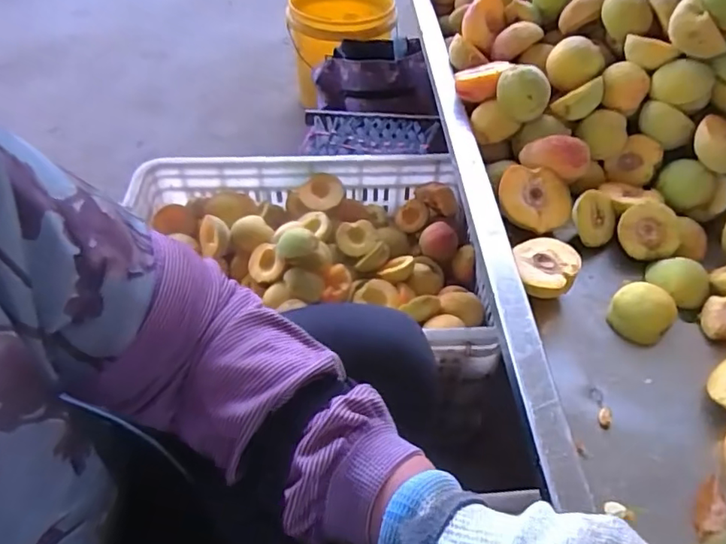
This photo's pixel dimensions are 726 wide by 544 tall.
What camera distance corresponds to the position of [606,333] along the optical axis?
509 millimetres

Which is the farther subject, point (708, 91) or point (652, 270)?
point (708, 91)

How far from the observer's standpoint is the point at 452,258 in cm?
84.0

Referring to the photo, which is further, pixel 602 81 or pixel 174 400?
pixel 602 81

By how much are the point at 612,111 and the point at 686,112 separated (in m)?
0.083

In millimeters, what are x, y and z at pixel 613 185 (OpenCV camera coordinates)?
(280, -97, 620)

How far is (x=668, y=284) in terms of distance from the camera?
531mm

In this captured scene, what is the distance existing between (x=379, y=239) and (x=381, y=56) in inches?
19.73

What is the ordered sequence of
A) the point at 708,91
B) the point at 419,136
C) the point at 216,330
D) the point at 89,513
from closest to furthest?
the point at 89,513, the point at 216,330, the point at 708,91, the point at 419,136

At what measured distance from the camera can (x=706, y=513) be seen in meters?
0.386

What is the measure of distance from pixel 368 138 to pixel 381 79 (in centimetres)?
18.2

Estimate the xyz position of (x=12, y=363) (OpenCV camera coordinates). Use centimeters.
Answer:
(-14.1, 3.7, 22.4)

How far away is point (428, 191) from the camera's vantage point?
88.8 cm

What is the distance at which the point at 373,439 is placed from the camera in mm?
297

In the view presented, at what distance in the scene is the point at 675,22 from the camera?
58.3 cm

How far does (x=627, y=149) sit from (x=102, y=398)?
1.907 feet

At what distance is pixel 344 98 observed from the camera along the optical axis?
1.194m

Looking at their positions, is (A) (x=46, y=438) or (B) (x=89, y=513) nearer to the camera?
(A) (x=46, y=438)

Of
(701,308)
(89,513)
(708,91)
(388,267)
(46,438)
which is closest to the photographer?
(46,438)

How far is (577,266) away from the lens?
1.686 feet

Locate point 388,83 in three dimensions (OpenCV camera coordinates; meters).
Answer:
(0.053, -0.382, 1.125)

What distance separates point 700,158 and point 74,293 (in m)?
0.612

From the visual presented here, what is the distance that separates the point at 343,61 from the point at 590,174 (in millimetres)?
718
